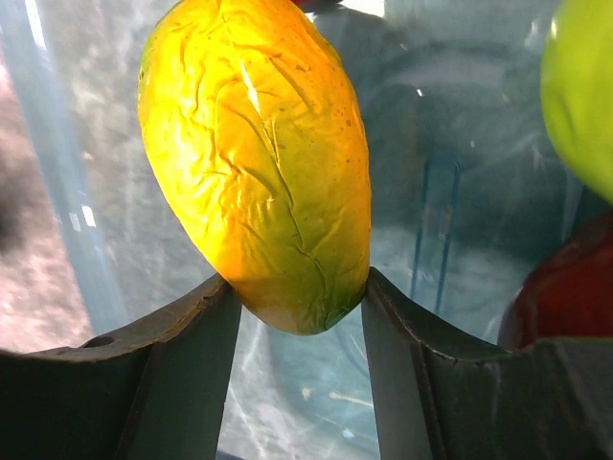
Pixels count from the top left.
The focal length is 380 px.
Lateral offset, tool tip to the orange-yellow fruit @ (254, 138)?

Left: 0.9cm.

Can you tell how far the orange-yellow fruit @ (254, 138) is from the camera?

~9.2cm.

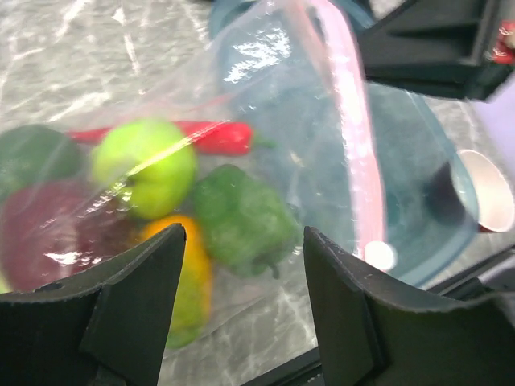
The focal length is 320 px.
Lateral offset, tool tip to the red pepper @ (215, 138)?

Left: 3.1cm.

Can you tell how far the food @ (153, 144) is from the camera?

~22.6cm.

